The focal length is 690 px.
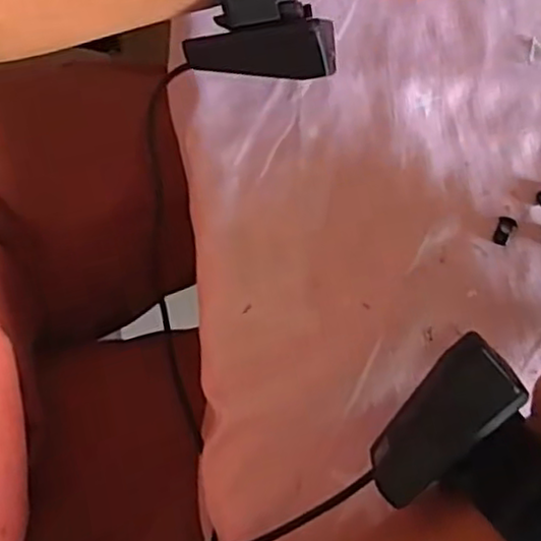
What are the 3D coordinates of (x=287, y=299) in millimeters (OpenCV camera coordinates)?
(9, 14, 346)

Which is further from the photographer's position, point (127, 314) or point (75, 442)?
point (127, 314)

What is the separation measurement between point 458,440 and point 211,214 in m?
0.164

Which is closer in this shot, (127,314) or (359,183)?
(359,183)

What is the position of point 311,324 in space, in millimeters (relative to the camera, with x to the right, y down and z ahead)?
(21, 26, 342)

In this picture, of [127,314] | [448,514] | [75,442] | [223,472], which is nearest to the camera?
[448,514]

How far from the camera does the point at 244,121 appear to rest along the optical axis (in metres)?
0.367

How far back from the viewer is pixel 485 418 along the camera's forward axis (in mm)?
270

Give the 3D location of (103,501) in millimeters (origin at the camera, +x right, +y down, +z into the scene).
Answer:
(-94, 131, 420)

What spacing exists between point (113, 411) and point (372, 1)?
0.294 metres

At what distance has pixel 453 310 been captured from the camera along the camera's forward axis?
335mm

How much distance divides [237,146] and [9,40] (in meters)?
0.119

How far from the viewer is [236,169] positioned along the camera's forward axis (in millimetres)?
362

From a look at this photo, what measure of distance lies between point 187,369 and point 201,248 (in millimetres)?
135

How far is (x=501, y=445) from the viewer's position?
271 millimetres

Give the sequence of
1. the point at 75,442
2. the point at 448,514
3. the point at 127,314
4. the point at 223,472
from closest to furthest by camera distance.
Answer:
the point at 448,514 → the point at 223,472 → the point at 75,442 → the point at 127,314

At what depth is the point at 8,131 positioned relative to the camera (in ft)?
1.467

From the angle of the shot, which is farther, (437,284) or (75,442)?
(75,442)

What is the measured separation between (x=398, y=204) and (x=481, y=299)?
6.2 centimetres

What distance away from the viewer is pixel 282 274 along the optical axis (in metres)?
0.348

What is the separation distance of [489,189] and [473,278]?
0.160 ft

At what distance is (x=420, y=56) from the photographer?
0.363 metres

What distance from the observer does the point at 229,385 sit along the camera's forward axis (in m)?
0.340
